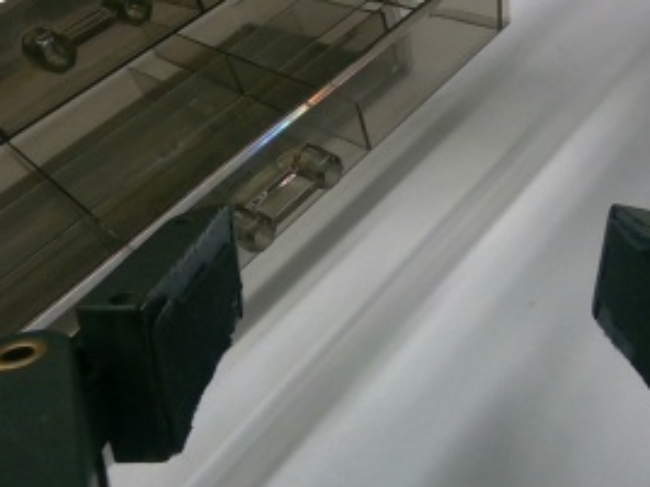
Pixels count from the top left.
Q1. Camera distance of the surface at x=372, y=129, in mm? A rough figure will do. Say it as you would aloud.
A1. one hundred sixty-six millimetres

Q2. From where this photo was taken, how far away is the surface at x=195, y=25, in mm? A rough figure will do. Say it as you would aloud.
A2. one hundred seventy-nine millimetres

Q3. How far from the camera would you say the surface at x=539, y=364 is, in mm? A rough figure will do. Say it as you would aloud.
A3. one hundred thirty-six millimetres

Q4. What distance separates the surface at x=525, y=325 from the camera, in mm? A rough figure will do. Say it as you would aloud.
A4. one hundred forty-five millimetres

Q5. Looking at this photo, what's the depth of the surface at x=432, y=250, in mm? A rough figure will do. Say it as you would aloud.
A5. one hundred seventy-five millimetres

Q6. At what distance from the camera does the surface at x=585, y=199 appear, in mm? A rough figure will do. Say it as you would aloud.
A6. one hundred sixty-eight millimetres

